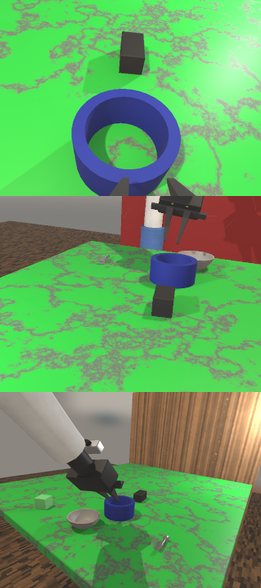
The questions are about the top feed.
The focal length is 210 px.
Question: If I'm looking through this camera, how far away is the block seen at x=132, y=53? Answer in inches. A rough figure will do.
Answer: 11 inches.

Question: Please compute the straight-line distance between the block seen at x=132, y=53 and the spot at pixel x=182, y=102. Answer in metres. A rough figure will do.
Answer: 0.10 metres.

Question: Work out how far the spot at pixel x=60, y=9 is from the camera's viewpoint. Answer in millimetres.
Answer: 404 millimetres.

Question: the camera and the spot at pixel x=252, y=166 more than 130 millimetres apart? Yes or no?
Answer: Yes.

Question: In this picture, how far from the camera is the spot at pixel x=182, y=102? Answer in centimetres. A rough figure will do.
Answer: 29 centimetres.

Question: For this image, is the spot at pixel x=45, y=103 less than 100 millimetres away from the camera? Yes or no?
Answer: No.

